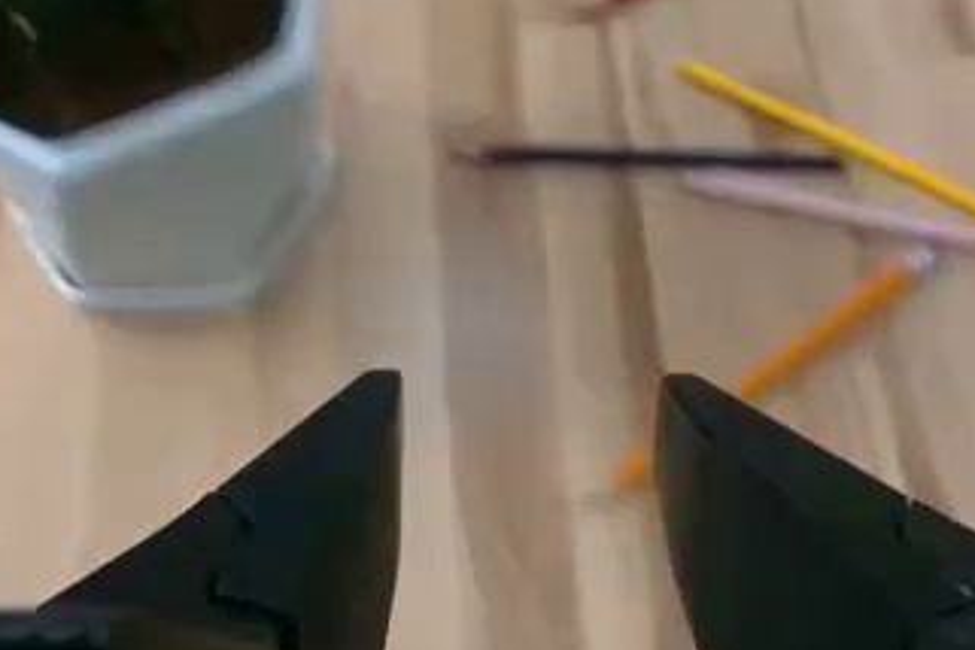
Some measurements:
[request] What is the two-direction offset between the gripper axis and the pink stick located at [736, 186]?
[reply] Go 11.2 cm right and 6.5 cm down.
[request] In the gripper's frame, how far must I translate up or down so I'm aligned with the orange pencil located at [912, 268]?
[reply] Shift 9.5 cm down.
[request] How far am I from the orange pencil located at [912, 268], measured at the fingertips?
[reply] It measures 36.3 cm.
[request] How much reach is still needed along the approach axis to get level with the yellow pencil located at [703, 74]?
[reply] The yellow pencil located at [703, 74]: 35.6 cm.
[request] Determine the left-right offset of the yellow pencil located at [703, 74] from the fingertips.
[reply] Should be 10.2 cm right.
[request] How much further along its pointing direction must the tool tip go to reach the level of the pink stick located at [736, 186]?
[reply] 31.9 cm forward.
